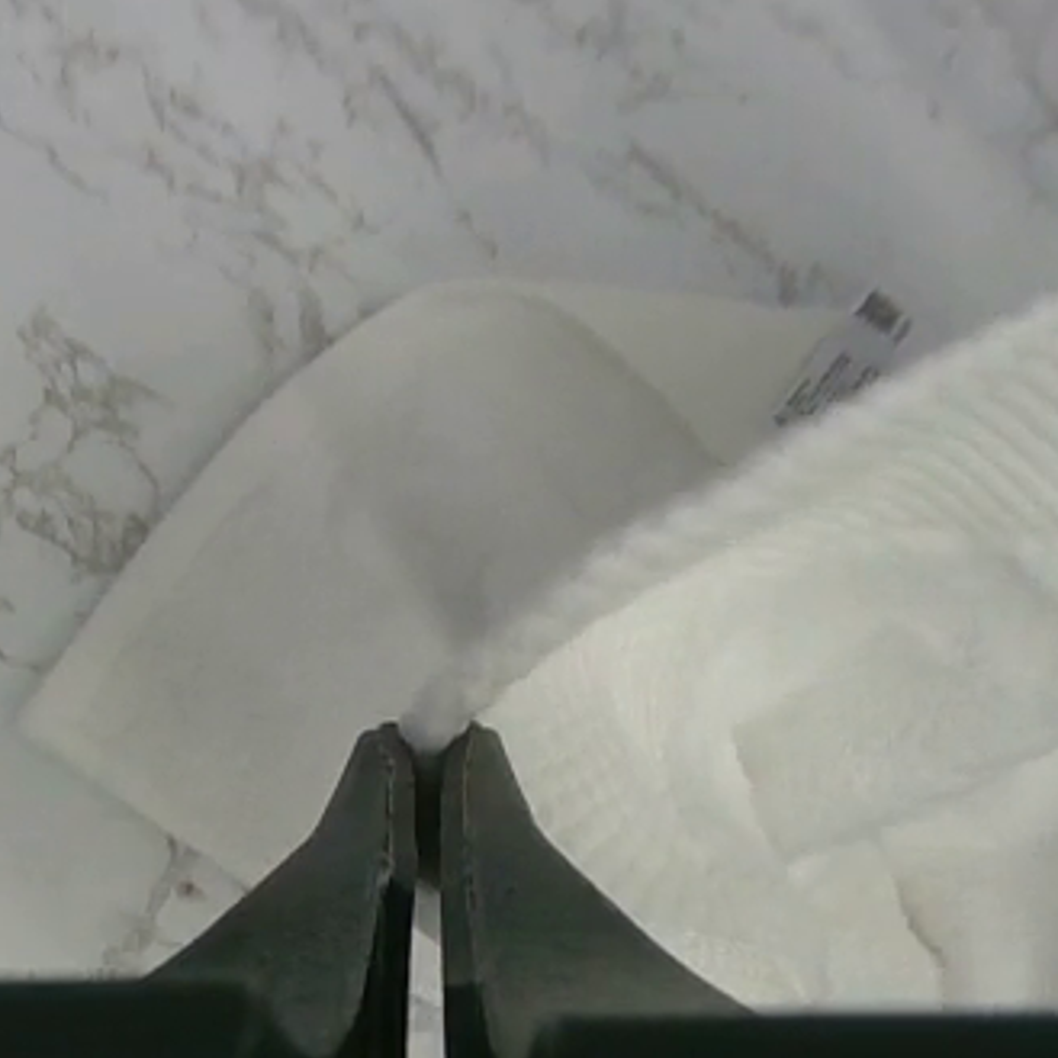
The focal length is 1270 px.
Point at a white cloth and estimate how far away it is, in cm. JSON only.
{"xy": [438, 467], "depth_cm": 43.5}
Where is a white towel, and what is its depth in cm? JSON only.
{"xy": [1001, 609], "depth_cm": 19.6}
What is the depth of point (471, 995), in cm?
7.5
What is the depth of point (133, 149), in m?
0.428
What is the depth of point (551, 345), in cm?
45.3
